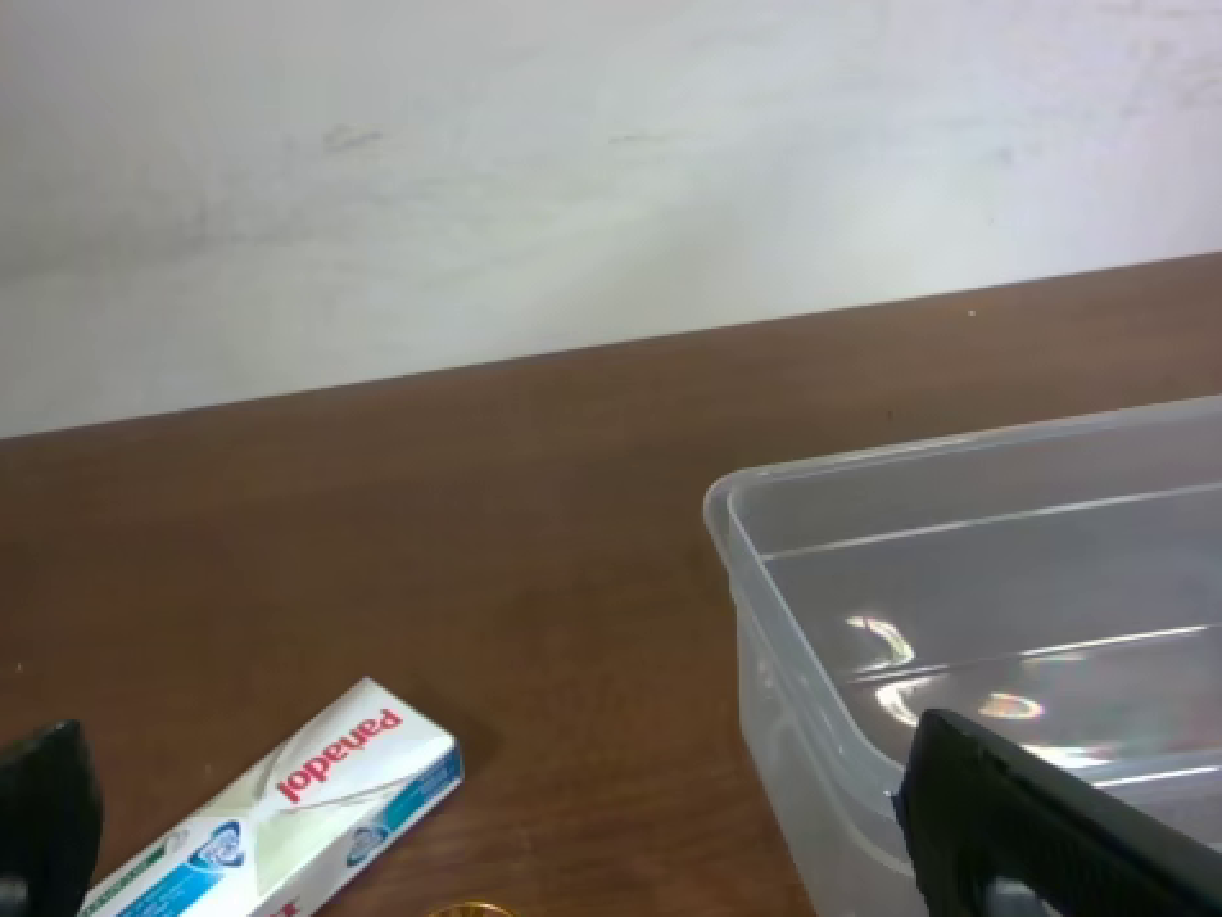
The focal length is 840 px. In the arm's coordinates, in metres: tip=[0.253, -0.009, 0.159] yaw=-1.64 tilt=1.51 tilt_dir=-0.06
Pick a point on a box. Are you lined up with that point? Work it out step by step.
Box: pixel (275, 810)
Where the gripper would land if it went straight down: below the picture
Gap right in the picture ≈ -0.091 m
Gap up in the picture ≈ 0.106 m
Picture right, in the arm's axes = (cos(yaw), sin(yaw)) = (cos(-1.64), sin(-1.64)) = (-0.069, -0.998)
Picture up, in the arm's axes = (-sin(yaw), cos(yaw)) = (0.998, -0.069)
Move = gap right * picture right + gap up * picture up = -0.091 * (-0.069, -0.998) + 0.106 * (0.998, -0.069) = (0.112, 0.084) m
Target = tip + move = (0.253, -0.009) + (0.112, 0.084) = (0.365, 0.075) m
Length of the move = sqrt(0.112^2 + 0.084^2) = 0.140 m
Lined up (within 0.02 m)? 0.140 >= 0.02, so no
